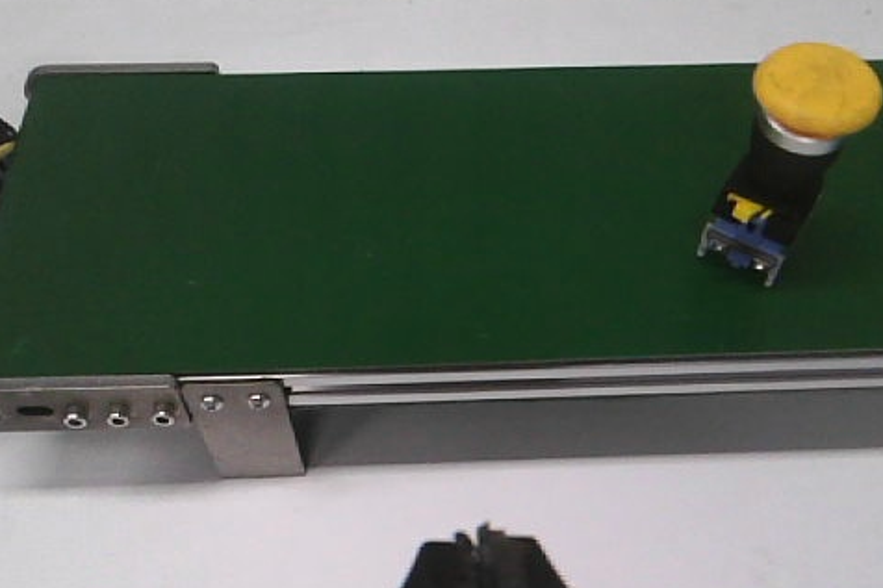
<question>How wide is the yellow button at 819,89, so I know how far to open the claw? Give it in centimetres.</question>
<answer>3.7 centimetres wide.</answer>
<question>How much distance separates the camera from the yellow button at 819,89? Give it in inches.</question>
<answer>The camera is 11.0 inches from the yellow button at 819,89.</answer>
